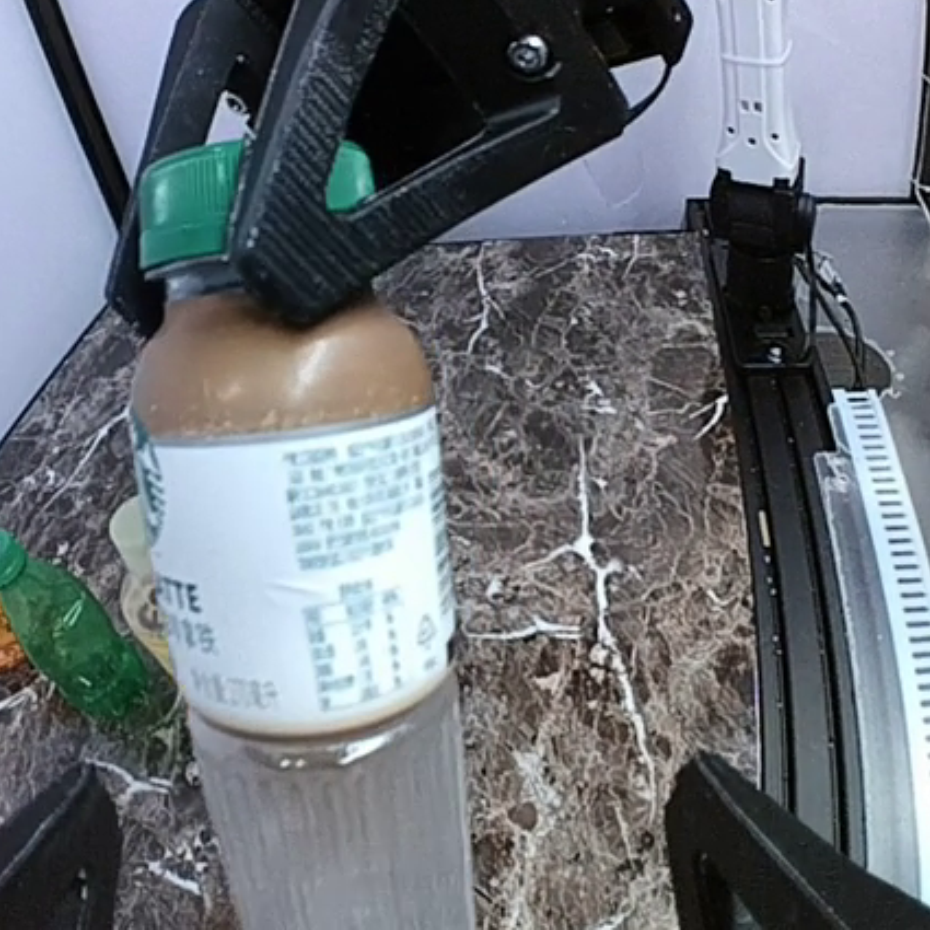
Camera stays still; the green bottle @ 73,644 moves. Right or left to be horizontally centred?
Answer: right
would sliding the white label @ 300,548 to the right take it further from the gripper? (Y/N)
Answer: N
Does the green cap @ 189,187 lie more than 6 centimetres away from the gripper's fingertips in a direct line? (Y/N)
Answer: Y
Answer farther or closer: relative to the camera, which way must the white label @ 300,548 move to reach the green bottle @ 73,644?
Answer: farther
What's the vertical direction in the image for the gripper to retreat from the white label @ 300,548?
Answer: down
